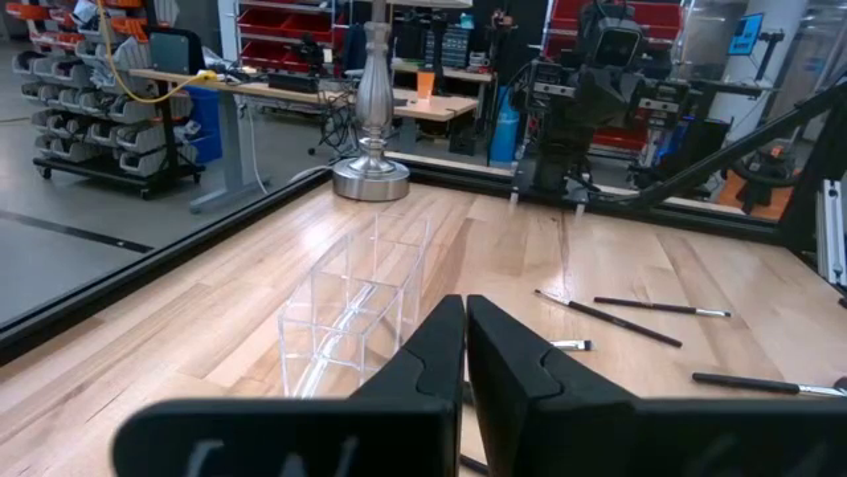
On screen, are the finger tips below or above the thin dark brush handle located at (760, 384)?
above

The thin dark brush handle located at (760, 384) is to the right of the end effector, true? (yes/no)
yes

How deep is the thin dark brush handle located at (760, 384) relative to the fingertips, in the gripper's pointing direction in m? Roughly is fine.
0.19 metres

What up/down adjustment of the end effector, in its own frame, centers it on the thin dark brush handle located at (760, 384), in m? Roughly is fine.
down 0.17 metres

